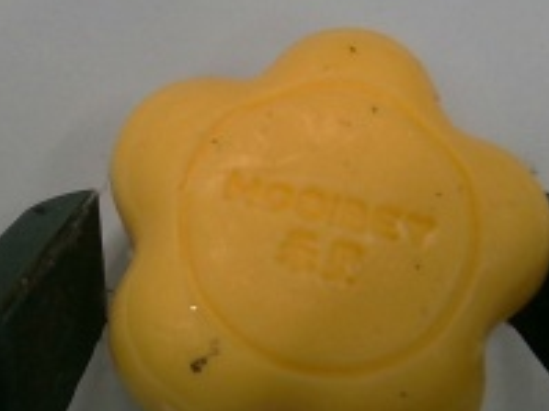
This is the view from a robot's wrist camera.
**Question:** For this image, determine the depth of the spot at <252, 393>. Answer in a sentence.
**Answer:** The camera sees the spot at <252, 393> at a depth of 7.4 cm.

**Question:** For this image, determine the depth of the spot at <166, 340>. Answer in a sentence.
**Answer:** The camera sees the spot at <166, 340> at a depth of 7.3 cm.

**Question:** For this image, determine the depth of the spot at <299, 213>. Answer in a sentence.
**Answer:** The camera sees the spot at <299, 213> at a depth of 7.7 cm.

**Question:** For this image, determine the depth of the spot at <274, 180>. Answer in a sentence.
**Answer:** The camera sees the spot at <274, 180> at a depth of 7.8 cm.

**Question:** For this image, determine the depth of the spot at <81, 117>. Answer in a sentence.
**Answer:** The camera sees the spot at <81, 117> at a depth of 11.8 cm.

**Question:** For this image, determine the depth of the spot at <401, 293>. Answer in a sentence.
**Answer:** The camera sees the spot at <401, 293> at a depth of 7.6 cm.

